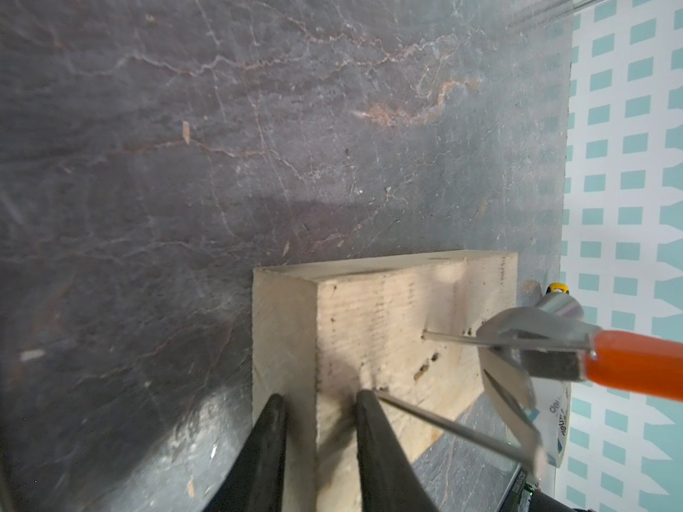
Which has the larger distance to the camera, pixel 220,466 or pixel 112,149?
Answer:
pixel 220,466
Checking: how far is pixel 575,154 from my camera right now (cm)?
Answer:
60.3
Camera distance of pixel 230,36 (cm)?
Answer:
9.6
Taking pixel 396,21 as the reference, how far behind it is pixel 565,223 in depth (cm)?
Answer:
45.4
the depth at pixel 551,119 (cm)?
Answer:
47.1
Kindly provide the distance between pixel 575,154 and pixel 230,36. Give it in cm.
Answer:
72.2
